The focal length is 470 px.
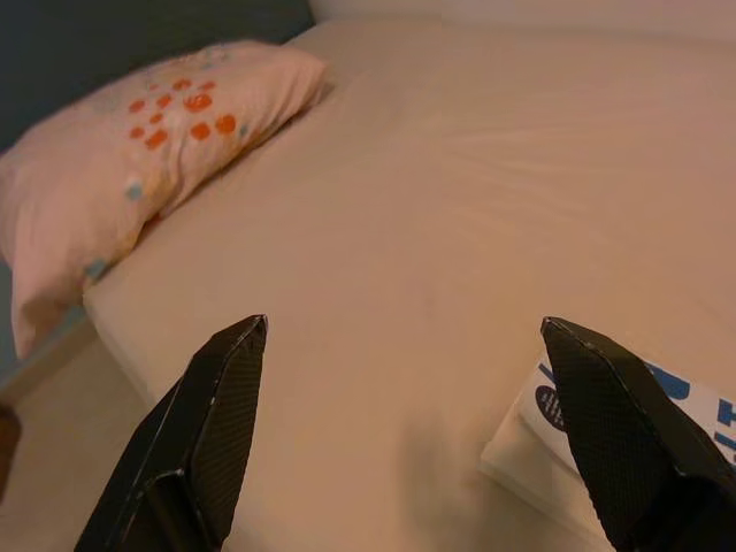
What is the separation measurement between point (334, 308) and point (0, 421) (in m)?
0.991

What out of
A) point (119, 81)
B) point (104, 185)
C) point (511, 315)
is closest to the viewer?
point (511, 315)

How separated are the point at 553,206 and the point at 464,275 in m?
0.139

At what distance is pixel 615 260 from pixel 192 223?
22.35 inches

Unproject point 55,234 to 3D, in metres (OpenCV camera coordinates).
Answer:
(-0.444, -0.052, 0.656)

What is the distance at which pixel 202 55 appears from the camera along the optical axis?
33.84 inches

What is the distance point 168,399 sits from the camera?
0.252 feet

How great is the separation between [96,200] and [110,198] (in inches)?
0.78

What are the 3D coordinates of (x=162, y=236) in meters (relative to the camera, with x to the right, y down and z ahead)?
(-0.316, -0.053, 0.711)

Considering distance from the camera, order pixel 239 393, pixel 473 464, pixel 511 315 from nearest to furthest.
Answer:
pixel 239 393, pixel 473 464, pixel 511 315

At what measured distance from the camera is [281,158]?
0.750 m

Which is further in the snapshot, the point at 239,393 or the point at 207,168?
the point at 207,168

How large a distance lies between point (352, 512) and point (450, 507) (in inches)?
2.91

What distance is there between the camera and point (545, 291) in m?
0.443

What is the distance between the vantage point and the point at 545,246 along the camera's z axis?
48.1 cm

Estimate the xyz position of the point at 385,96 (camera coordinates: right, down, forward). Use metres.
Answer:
(0.028, -0.298, 0.792)

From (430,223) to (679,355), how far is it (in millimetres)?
272

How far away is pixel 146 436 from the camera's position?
70 mm

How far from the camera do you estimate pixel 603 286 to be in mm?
435

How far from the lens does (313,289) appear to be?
51.6 centimetres

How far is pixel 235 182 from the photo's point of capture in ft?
2.449

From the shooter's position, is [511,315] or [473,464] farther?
[511,315]

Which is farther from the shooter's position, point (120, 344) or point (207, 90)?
point (207, 90)
